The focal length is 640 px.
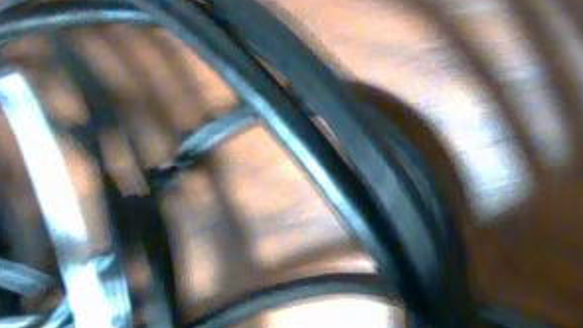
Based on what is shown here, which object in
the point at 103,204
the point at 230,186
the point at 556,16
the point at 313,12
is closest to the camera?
the point at 556,16

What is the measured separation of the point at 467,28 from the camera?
3.56 inches

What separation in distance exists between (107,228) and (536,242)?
0.10 meters

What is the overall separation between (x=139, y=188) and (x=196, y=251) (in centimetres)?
2.0

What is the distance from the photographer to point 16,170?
0.555ft

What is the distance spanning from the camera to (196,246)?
137 millimetres

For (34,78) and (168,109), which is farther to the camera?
(34,78)

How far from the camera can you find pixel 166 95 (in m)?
0.13

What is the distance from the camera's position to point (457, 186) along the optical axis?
9.6 centimetres

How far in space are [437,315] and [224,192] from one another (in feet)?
0.19

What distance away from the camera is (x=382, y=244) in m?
0.08

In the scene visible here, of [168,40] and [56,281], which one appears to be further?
[56,281]

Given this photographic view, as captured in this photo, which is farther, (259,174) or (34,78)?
(34,78)

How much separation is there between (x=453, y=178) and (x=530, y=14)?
2.6cm

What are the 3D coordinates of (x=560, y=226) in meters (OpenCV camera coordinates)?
(0.038, 0.009, 0.086)

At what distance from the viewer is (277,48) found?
0.305 ft

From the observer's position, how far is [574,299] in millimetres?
87

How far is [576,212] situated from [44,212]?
11.6cm

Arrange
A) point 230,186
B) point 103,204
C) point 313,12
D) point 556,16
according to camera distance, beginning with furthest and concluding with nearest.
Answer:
point 103,204 → point 230,186 → point 313,12 → point 556,16

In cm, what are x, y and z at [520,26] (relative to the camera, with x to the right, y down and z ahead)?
(3.1, -1.9, 8.6)

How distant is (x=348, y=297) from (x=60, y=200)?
0.235ft

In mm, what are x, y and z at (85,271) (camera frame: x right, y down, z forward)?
(-45, 24, 145)

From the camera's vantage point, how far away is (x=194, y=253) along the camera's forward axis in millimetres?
138
